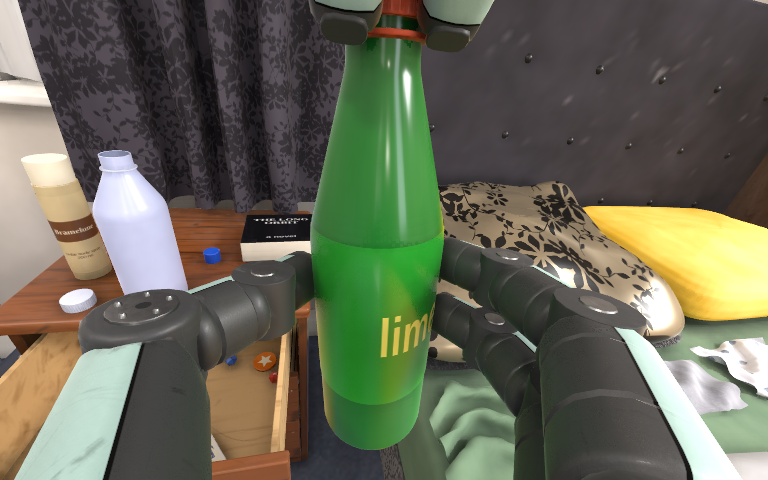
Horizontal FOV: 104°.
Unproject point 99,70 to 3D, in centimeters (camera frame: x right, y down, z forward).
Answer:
(-51.8, -30.9, 55.2)

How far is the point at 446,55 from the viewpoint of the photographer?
0.695 metres

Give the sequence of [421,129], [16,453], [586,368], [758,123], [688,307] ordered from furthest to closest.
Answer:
1. [758,123]
2. [688,307]
3. [16,453]
4. [421,129]
5. [586,368]

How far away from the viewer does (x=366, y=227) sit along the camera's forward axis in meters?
0.105

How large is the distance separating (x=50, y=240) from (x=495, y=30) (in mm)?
1244

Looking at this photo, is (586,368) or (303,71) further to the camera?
(303,71)

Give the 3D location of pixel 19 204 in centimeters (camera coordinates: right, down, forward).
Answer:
(-90.6, -8.8, 75.4)

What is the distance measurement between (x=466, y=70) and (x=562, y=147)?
1.263 feet

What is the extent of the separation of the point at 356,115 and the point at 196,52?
73.1 centimetres

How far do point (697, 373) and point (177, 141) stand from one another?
116.5 cm

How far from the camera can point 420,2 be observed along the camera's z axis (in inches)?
3.36

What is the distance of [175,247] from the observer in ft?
1.503

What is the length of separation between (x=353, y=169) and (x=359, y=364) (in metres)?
0.084

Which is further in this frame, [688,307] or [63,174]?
[688,307]

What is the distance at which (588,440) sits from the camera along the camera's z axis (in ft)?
0.157

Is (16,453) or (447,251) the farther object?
(16,453)

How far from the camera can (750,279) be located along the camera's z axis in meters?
0.636

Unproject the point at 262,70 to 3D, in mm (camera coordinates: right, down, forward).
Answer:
(-242, -338, 605)

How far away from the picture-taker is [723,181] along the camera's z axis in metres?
1.074

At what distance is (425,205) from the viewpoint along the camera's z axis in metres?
0.111

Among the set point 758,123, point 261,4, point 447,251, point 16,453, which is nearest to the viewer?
point 447,251

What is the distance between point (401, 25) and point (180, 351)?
0.108 meters

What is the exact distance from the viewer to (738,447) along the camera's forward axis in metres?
0.446
